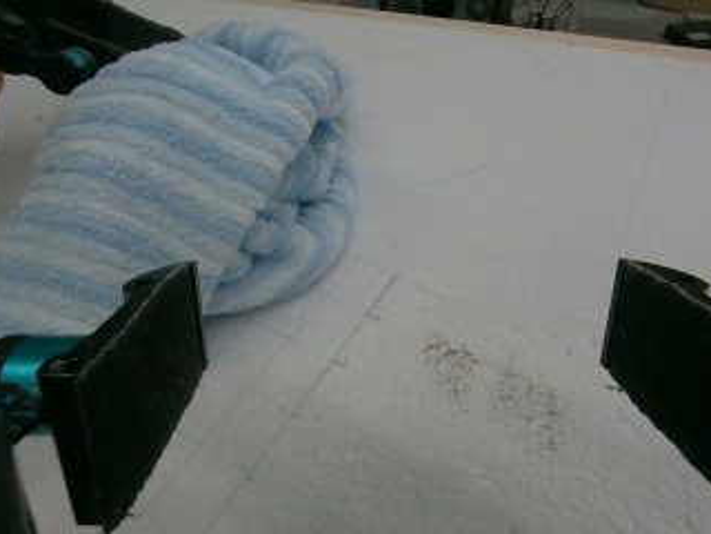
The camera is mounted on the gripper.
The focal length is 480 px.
3D distance between the towel at x=158, y=156 and point x=372, y=23: 12.6 inches
the towel at x=158, y=156 z distance from camera: 6.0 inches
point x=372, y=23/point x=369, y=486 closer to camera: Point x=369, y=486
nearest pick (point x=472, y=470, point x=154, y=299): Point x=154, y=299
range to point x=87, y=414: 2.4 inches
